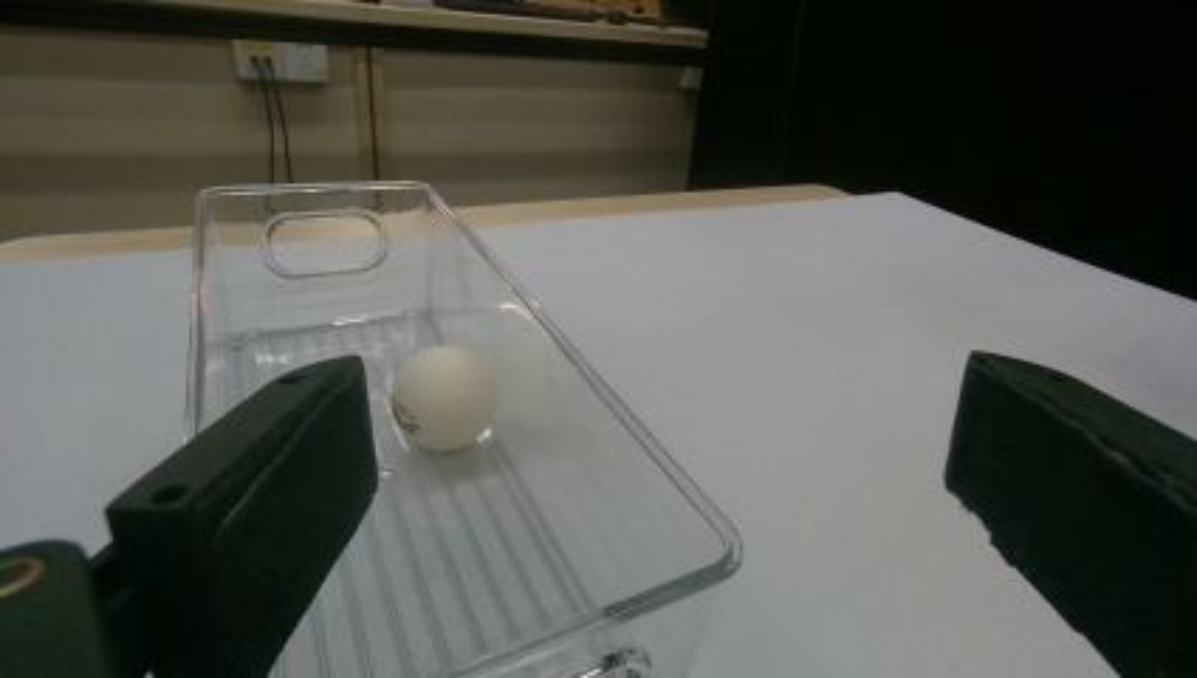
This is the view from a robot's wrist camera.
Exceeds 50 mm in width: the white ball at (447, 388)?
Options: Yes | No
-> No
Please report the distance between the lens and the white ball at (447, 388).
Options: 235 mm | 81 mm | 138 mm
-> 235 mm
